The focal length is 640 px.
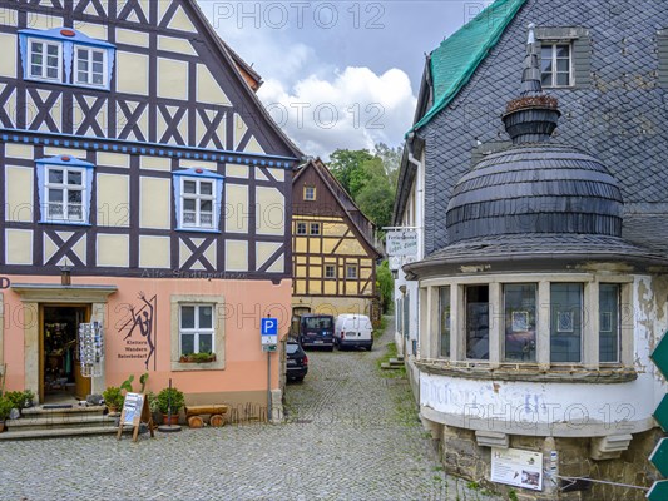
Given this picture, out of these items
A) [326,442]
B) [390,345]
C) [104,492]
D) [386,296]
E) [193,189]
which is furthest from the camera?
[386,296]

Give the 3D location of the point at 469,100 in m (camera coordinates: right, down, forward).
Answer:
(3.14, -3.47, 14.73)

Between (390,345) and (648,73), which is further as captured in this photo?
(390,345)

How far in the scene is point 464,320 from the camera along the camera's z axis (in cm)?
1099

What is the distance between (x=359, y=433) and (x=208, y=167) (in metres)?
7.29

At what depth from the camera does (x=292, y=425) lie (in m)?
15.0

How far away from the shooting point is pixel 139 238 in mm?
15014

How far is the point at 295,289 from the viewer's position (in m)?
35.7

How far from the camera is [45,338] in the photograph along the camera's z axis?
56.0 ft

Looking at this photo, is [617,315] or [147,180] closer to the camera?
[617,315]

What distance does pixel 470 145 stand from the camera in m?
14.6

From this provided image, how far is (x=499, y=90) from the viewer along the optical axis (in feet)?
48.3

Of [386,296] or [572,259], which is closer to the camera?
[572,259]

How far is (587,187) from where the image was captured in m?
11.0

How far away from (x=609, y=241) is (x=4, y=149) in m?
12.4

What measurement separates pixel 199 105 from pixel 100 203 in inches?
132

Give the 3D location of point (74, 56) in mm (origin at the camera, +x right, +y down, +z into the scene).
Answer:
(-5897, -4401, 14471)

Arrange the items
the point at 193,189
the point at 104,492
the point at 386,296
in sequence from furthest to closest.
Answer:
1. the point at 386,296
2. the point at 193,189
3. the point at 104,492

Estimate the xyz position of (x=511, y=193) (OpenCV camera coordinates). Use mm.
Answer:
(3112, -997, 11108)

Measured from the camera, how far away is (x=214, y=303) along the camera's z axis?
15.6 m

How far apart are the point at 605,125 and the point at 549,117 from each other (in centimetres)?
314

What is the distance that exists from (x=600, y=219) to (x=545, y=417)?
3558 mm

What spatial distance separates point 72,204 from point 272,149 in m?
5.01
